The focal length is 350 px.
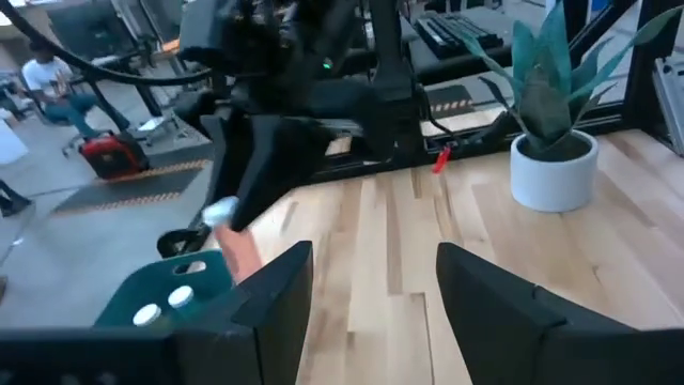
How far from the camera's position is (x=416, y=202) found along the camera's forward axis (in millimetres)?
527

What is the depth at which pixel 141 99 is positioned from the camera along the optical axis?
4038 mm

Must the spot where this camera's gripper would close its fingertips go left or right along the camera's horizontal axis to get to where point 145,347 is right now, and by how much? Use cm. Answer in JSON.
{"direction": "left", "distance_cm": 3.0}

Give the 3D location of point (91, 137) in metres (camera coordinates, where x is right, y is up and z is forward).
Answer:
(-2.511, 0.577, 3.392)

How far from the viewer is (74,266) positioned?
221.5 cm

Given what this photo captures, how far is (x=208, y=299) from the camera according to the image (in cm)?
45.8

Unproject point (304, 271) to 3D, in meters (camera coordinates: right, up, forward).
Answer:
(-0.010, -0.019, 0.088)

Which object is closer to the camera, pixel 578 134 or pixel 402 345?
pixel 402 345

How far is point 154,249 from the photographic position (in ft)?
7.028

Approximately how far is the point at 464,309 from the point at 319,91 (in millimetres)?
155

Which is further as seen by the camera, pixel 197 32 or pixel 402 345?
pixel 402 345

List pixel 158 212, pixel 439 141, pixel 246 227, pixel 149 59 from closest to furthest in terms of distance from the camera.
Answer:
pixel 246 227, pixel 439 141, pixel 158 212, pixel 149 59

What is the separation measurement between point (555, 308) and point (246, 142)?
0.799 feet

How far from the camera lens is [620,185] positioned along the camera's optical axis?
446 millimetres

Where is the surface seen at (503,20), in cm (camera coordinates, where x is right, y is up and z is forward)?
(43.2, 47.5, 93.3)

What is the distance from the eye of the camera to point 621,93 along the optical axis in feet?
1.760

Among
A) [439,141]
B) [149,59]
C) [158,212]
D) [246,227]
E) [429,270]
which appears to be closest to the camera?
[246,227]

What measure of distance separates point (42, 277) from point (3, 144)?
2.759 metres

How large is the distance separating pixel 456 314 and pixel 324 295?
1.146 feet

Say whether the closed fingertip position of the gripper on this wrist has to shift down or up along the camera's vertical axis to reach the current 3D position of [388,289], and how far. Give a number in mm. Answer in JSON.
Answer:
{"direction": "down", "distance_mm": 91}

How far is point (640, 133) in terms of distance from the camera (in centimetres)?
52.4

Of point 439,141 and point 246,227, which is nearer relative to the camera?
point 246,227

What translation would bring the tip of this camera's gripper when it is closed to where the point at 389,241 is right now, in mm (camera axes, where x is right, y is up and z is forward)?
(51, -43, 363)

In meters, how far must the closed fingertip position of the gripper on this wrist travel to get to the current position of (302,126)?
0.133

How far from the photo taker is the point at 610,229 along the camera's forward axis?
1.289 feet

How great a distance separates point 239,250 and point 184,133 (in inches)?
162.50

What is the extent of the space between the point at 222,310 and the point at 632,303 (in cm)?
39.5
